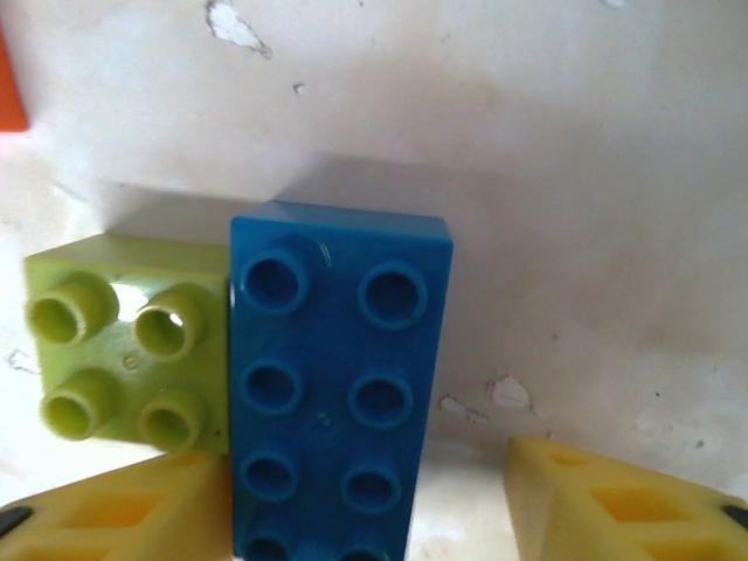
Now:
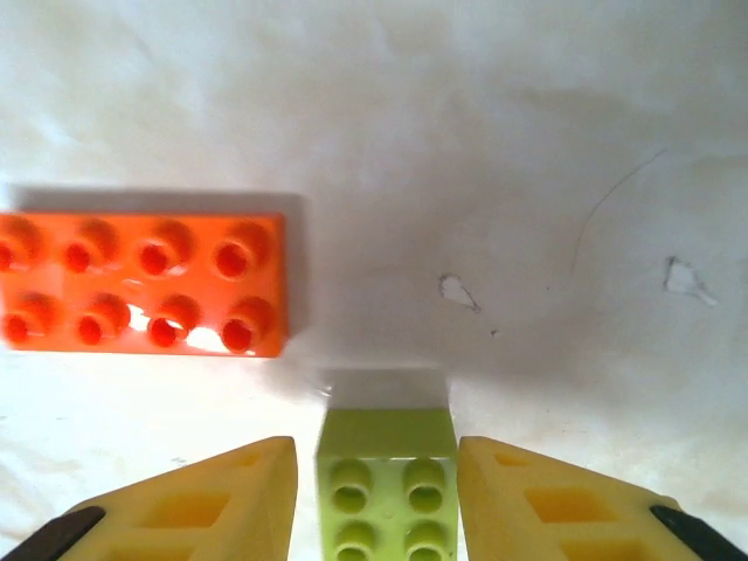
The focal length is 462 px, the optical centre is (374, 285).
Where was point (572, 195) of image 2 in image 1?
out of view
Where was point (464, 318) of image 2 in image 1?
[250, 67]
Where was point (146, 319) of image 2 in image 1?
out of view
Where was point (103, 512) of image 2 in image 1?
on the gripper
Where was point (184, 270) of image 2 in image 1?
out of view
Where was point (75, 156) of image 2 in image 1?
out of view
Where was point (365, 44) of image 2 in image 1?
out of view
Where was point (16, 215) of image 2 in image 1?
out of view
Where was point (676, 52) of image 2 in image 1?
out of view
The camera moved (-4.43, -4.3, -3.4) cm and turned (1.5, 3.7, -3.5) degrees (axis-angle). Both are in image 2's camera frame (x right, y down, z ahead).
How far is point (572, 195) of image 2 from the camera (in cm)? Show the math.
Same point in image 1: out of view, so can't triangulate
Depth ≈ 10.0 cm
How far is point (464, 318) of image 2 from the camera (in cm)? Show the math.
Same point in image 1: (250, 67)
Lens distortion: small
Without the rotation = (250, 67) rotated by (-1.5, -3.7, 3.5) degrees = (233, 70)
Shift in y = 70 - 318 = -248 px
Pixels from centre = 70 - 285 = -215 px
Depth = (focal length × move down - pixels from centre × move ahead) / shift = (462 × (-4.3) - (-215) × (-3.4)) / (-248) = (-1986.6 - 731) / (-248) = -2717.6 / (-248) = 11.0 cm
